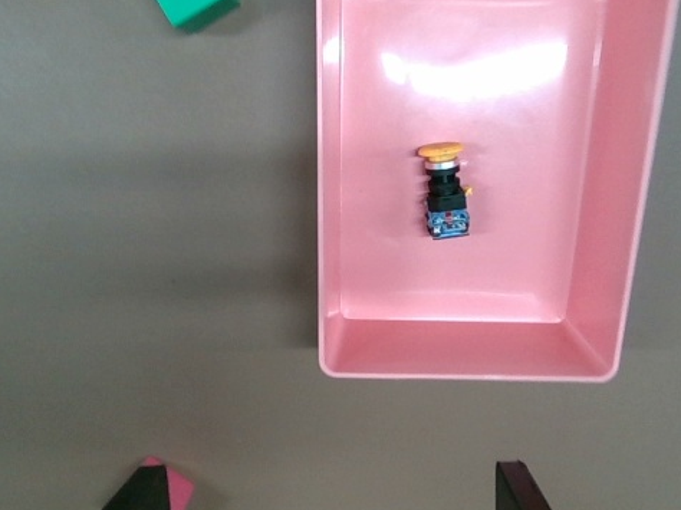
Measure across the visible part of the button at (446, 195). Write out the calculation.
True size ≈ 8.0 cm
Endpoints: (439, 144), (452, 236)
Size in the image = sqrt((452 - 439)^2 + (236 - 144)^2) = 93 px
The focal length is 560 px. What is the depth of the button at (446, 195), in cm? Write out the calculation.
Distance from the camera = focal length * true size / size in the image = 560 * 8.0 / 93 = 48.2 cm
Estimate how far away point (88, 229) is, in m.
0.52
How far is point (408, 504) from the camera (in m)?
0.60
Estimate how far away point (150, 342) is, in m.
0.55
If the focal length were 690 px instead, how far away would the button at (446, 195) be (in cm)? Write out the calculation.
Distance from the camera = focal length * true size / size in the image = 690 * 8.0 / 93 = 59.4 cm
